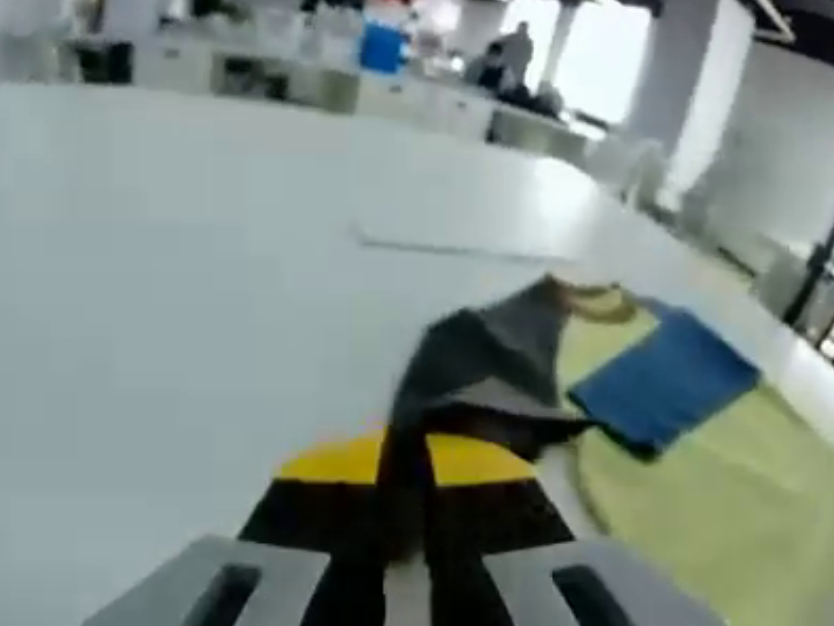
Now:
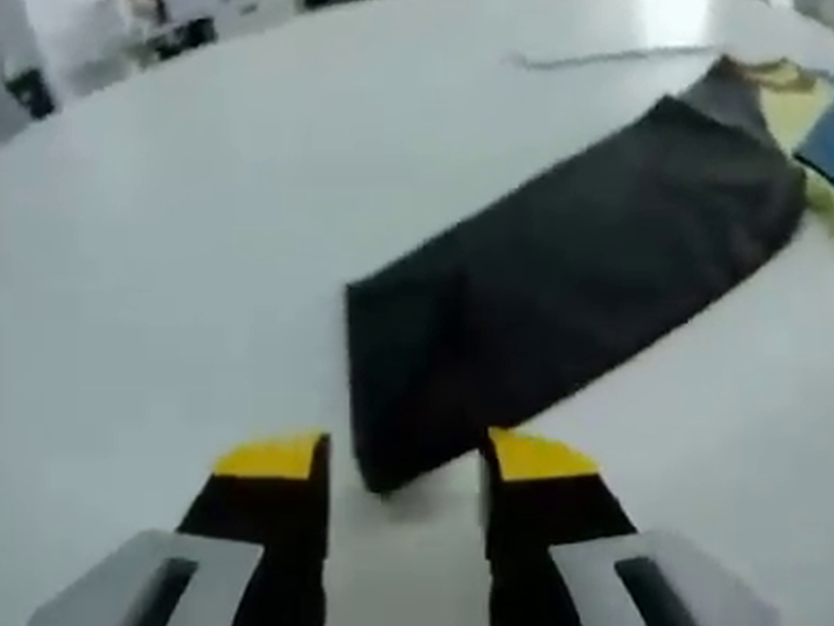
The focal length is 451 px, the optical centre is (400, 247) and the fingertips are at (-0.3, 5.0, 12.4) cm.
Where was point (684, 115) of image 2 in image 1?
[475, 331]
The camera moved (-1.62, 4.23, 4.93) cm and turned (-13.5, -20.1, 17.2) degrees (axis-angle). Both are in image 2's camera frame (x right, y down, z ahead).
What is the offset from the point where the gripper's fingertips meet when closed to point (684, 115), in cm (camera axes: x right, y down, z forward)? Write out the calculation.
In image 1: (475, 331)
Lens distortion: too large to triangulate
Depth ≈ 24.9 cm
Right of the camera ≈ 19.1 cm
Down from the camera ≈ -8.8 cm
From the fingertips = (right, down, depth) - fingertips = (19.1, -8.8, 24.9) - (-0.3, 5.0, 12.4) = (19.4, -13.8, 12.5) cm
If I closed now, would that point be between the fingertips? no
